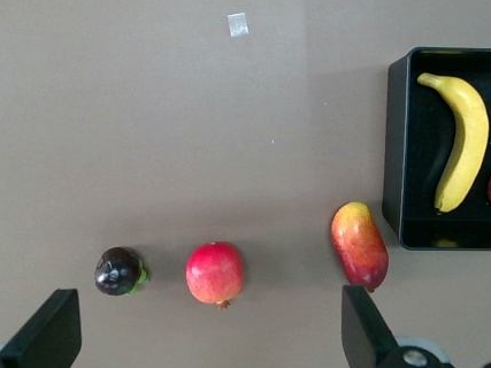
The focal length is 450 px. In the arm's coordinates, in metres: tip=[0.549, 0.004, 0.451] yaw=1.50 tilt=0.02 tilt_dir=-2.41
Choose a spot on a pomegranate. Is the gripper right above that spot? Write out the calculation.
Pomegranate: pixel (213, 265)
Where the gripper would land: (240, 150)
Error right in the image ≈ -0.036 m
Error up in the image ≈ -0.140 m
Image right, in the arm's axes = (cos(yaw), sin(yaw)) = (cos(1.50), sin(1.50)) = (0.071, 0.997)
Image up, in the arm's axes = (-sin(yaw), cos(yaw)) = (-0.997, 0.071)
Move = error right × image right + error up × image up = -0.036 × (0.071, 0.997) + (-0.140) × (-0.997, 0.071) = (0.137, -0.046) m
Goal = tip + move = (0.549, 0.004) + (0.137, -0.046) = (0.686, -0.042) m
Length of the move = √(0.137² + (-0.046)²) = 0.145 m
Lined up (within 0.02 m)? 0.145 ≥ 0.02, so no
